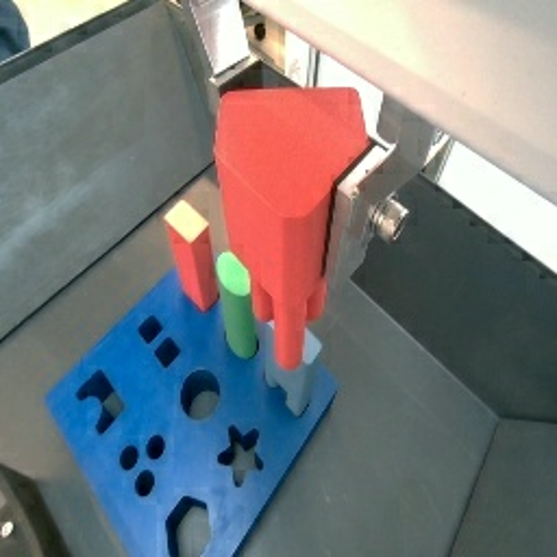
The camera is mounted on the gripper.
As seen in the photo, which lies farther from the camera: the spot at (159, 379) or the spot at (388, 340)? The spot at (388, 340)
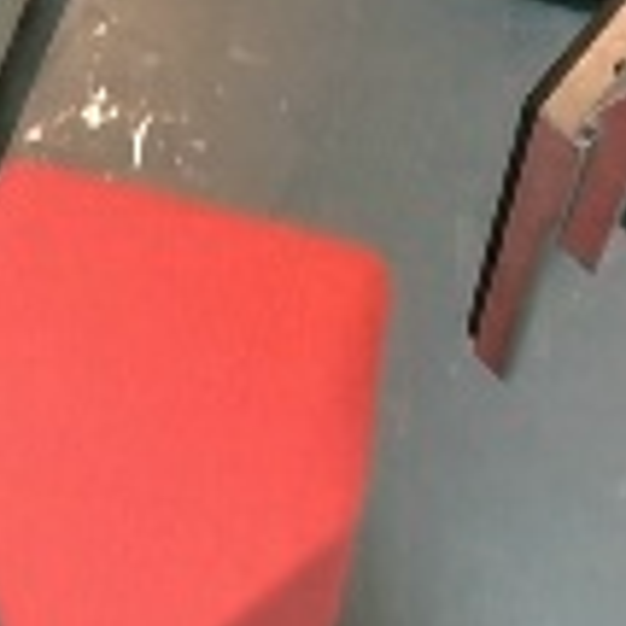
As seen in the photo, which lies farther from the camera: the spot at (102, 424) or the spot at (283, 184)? The spot at (283, 184)
